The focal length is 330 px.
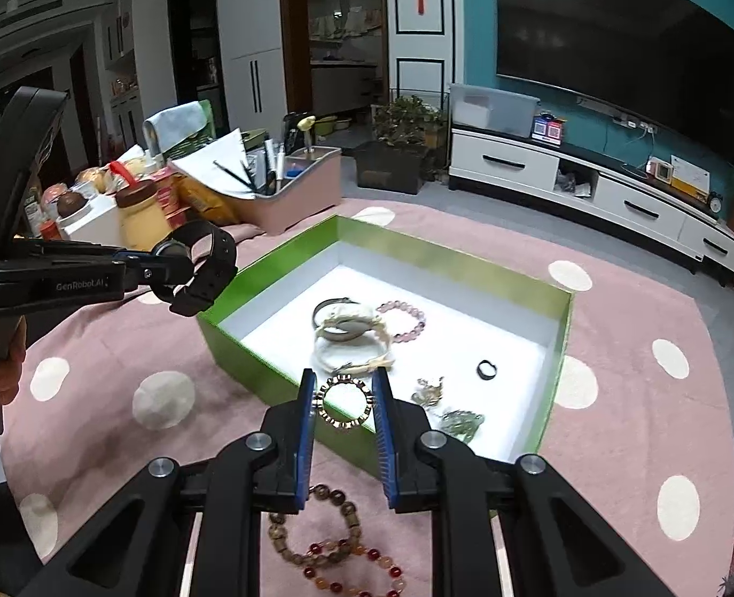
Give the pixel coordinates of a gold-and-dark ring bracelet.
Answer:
[344,402]

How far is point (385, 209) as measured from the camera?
21.38 inches

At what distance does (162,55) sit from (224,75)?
97.8 centimetres

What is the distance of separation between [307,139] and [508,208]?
1.485m

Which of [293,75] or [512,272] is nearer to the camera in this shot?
[512,272]

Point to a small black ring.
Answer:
(486, 368)

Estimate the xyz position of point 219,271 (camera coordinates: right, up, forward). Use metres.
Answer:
(-0.076, 0.014, 0.158)

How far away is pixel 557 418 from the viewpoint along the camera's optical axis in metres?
0.242

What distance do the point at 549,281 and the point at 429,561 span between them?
37.0 centimetres

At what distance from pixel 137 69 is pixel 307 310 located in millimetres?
3704

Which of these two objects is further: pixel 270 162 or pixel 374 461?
pixel 270 162

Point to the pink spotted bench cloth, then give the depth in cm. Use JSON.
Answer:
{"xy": [165, 402], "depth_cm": 25.3}

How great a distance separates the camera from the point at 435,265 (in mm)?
336

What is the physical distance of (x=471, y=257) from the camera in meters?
0.306

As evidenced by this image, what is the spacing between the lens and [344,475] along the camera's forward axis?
0.215m

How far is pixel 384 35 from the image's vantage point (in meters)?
1.623

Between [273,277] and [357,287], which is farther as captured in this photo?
[357,287]

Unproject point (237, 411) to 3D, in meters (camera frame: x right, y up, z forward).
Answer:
(-0.109, -0.097, 0.254)

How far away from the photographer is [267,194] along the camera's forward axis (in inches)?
18.92

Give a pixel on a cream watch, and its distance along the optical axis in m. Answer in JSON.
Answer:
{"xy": [352, 340], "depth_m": 0.319}

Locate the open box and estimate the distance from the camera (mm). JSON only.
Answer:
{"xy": [266, 375], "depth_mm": 216}

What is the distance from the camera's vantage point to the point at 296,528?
0.181 m

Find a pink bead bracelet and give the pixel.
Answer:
(405, 319)
